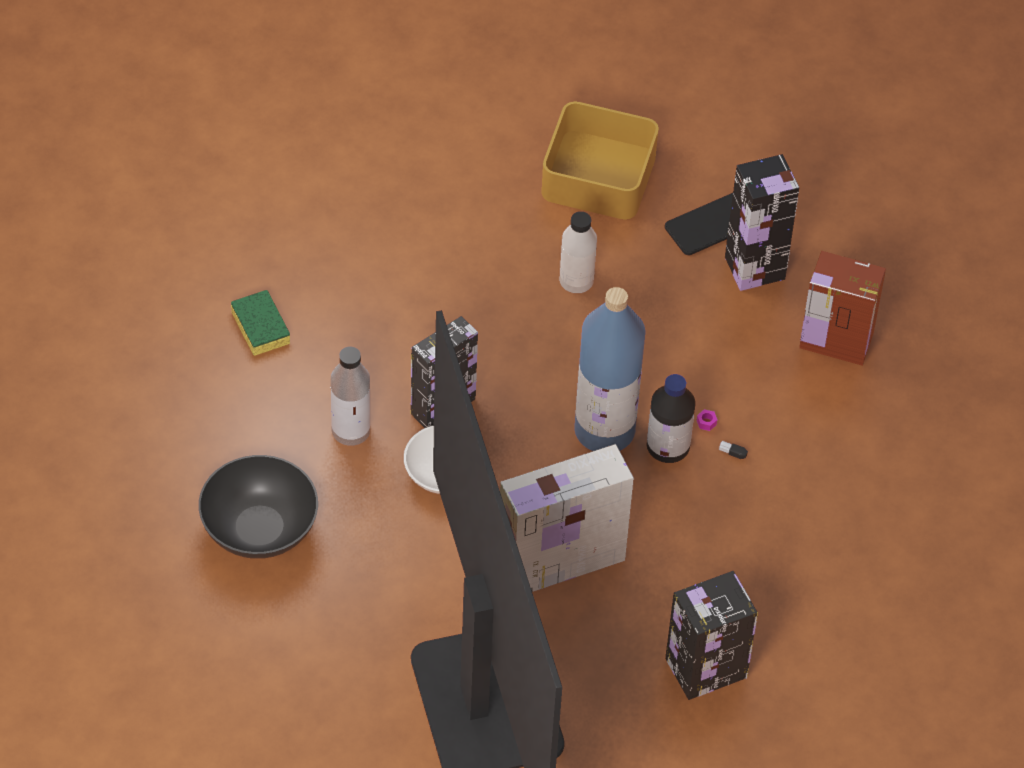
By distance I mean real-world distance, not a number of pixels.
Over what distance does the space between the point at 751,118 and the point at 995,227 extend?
0.417 m

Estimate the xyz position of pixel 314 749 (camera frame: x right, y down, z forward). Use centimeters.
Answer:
(-26.5, 49.1, 452.4)

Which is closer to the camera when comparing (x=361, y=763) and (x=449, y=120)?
(x=361, y=763)

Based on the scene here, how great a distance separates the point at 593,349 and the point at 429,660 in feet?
1.585

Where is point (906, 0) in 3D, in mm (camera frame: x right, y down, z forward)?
(628, -611, 5368)

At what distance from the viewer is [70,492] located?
4.759m

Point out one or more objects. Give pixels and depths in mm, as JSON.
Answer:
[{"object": "nut", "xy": [706, 415], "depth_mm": 4863}, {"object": "box", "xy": [761, 222], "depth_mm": 4888}]

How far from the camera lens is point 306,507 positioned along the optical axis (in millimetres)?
4724

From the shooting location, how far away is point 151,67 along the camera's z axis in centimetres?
523.6

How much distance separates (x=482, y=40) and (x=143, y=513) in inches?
40.24

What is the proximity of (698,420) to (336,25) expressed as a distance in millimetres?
936

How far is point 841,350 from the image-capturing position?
16.144 ft

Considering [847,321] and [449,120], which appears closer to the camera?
[847,321]

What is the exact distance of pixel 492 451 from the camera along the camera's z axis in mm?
4823

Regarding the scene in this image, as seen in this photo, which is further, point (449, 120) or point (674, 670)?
point (449, 120)

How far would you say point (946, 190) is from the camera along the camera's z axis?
5137 mm

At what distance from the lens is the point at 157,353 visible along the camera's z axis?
4908 millimetres

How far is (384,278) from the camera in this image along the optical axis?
5003 millimetres
